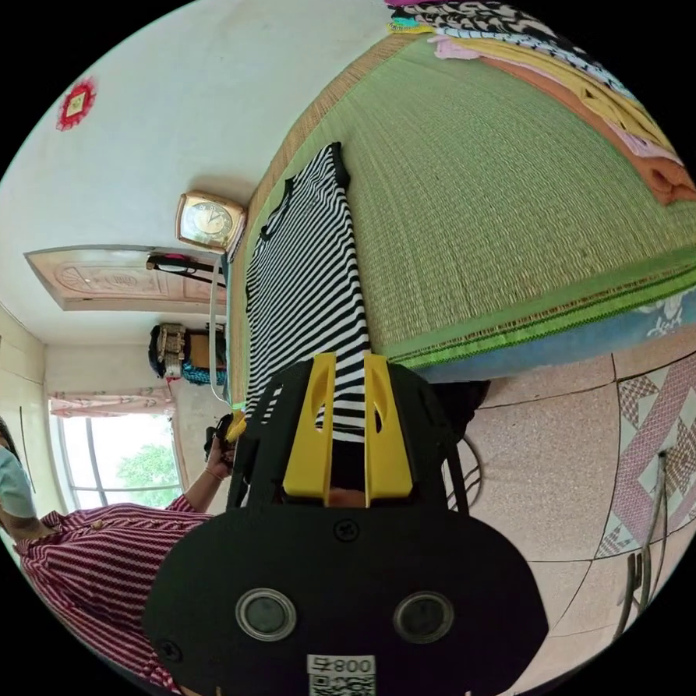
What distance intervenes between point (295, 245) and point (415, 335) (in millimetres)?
454

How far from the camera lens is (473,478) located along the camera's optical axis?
688 millimetres

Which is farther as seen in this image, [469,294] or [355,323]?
[355,323]

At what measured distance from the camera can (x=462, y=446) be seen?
0.750 meters

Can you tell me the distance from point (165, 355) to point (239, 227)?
194.0 cm

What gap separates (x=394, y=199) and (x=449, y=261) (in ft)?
0.498

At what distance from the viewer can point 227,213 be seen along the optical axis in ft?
3.365

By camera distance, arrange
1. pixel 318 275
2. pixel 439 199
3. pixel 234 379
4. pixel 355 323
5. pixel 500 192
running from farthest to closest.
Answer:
1. pixel 234 379
2. pixel 318 275
3. pixel 355 323
4. pixel 439 199
5. pixel 500 192

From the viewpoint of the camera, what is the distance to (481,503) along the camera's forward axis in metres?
0.656

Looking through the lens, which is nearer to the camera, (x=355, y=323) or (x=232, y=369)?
(x=355, y=323)

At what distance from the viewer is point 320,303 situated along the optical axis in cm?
41.7

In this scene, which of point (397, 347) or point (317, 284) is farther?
point (317, 284)

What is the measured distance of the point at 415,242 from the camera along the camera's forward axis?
25.4cm

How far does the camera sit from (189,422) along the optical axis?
8.819 ft

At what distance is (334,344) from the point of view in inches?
14.21

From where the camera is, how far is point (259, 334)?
2.406 feet

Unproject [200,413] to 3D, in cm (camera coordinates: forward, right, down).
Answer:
(283.0, -229.3, 98.1)

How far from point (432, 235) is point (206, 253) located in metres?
1.676

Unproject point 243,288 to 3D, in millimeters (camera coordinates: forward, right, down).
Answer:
(995, -518, -299)

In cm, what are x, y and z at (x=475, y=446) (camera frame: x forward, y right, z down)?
(71.2, 50.0, 38.0)

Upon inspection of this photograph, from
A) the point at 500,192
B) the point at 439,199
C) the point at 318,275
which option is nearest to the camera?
the point at 500,192

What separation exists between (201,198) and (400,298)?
129.1cm

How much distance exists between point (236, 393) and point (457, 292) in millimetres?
1100
